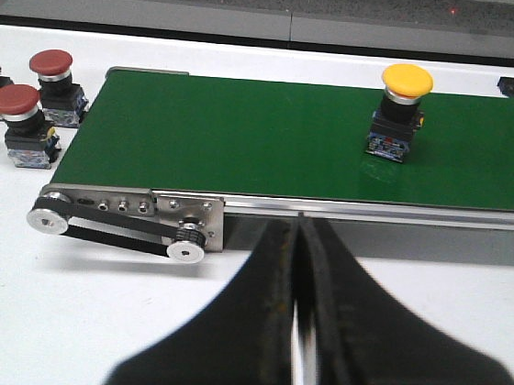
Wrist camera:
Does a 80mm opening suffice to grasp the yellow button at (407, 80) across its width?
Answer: yep
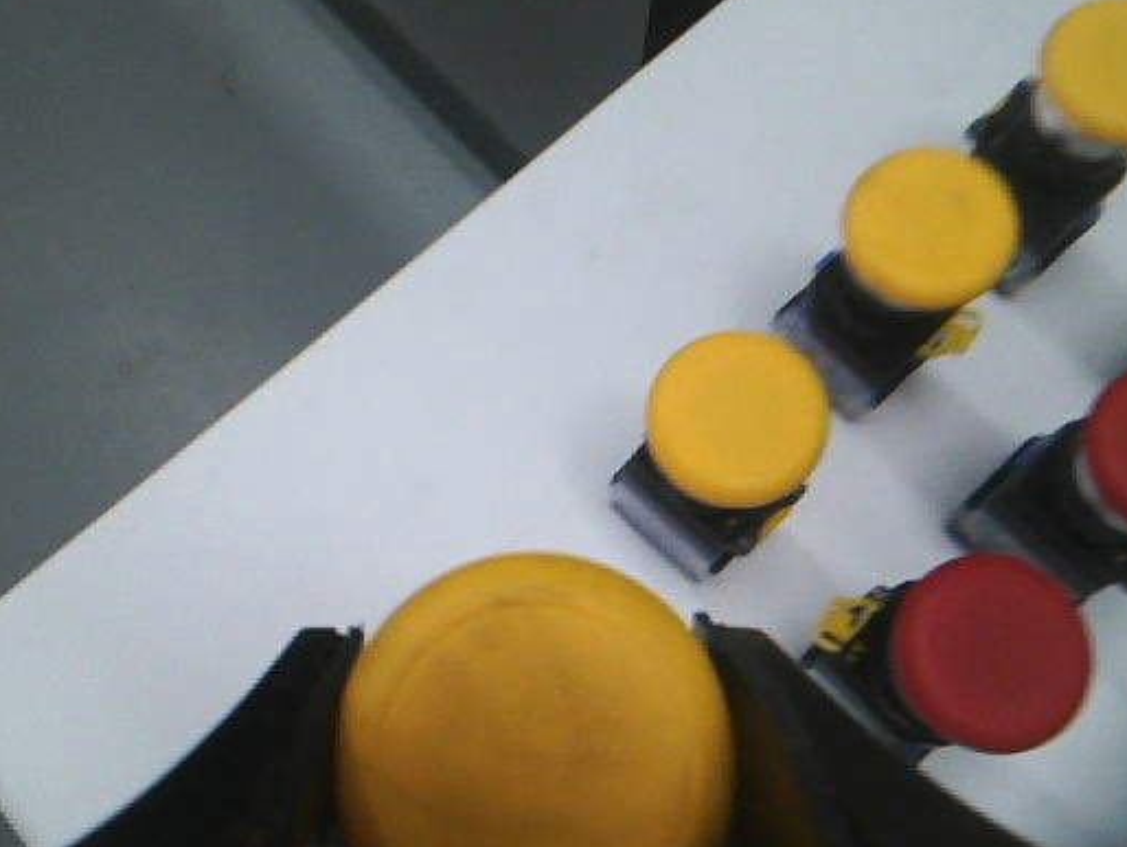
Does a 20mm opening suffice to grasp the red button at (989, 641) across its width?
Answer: nope
